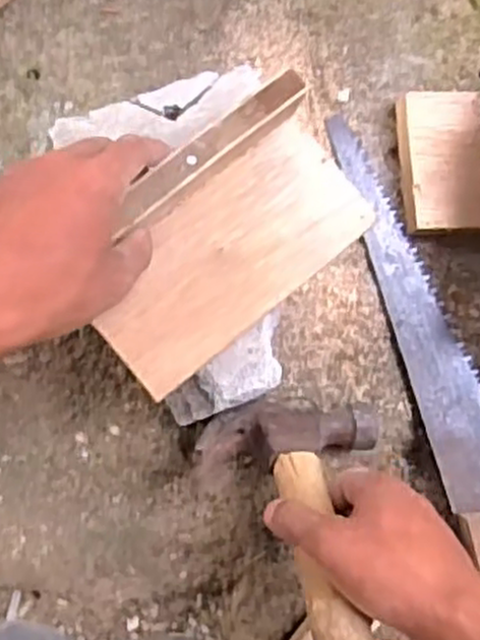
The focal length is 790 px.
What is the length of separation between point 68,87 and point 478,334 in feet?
1.116

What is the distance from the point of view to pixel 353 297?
0.555 m

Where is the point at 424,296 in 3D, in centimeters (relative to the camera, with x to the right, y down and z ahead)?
(12.8, -1.7, 55.4)

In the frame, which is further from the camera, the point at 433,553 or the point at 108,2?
the point at 108,2

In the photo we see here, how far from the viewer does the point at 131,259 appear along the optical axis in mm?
402

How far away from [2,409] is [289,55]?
0.325 m

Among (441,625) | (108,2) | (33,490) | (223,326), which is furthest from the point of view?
(108,2)

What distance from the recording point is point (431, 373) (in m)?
0.545

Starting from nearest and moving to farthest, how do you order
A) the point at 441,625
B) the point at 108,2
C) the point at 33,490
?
the point at 441,625
the point at 33,490
the point at 108,2

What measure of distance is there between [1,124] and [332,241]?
254 millimetres

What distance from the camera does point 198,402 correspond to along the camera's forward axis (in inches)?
18.96

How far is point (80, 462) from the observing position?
518 millimetres

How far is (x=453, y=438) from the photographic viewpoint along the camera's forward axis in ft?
1.760

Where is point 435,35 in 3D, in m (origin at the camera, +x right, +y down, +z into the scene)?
(0.145, -0.212, 0.591)

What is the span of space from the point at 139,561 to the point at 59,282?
0.241 m

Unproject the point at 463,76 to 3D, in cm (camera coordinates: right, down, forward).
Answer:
(16.5, -18.0, 59.0)

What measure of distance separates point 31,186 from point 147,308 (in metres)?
0.108

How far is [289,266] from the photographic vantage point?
1.513 ft

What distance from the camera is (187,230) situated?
0.453m

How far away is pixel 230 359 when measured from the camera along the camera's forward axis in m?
0.468

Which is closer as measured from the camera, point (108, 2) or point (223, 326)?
point (223, 326)

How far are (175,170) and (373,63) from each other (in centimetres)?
23.1

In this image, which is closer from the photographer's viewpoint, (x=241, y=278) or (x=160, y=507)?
(x=241, y=278)
